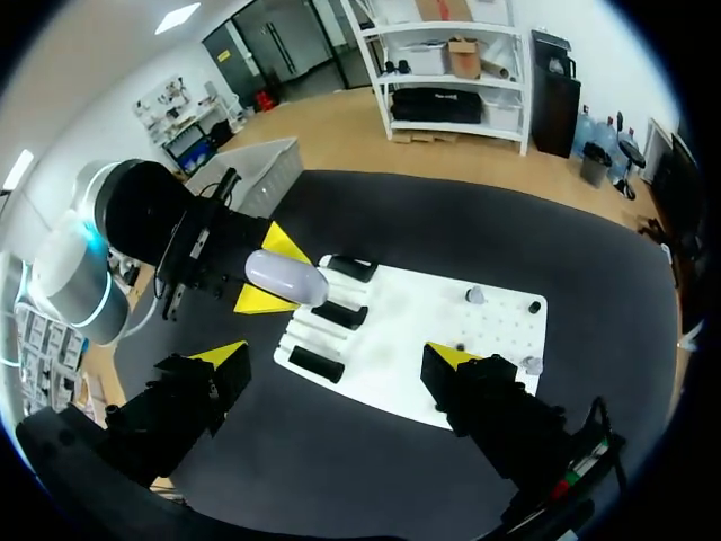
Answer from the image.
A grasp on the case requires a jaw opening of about 23 mm.
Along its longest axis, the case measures 51 mm.
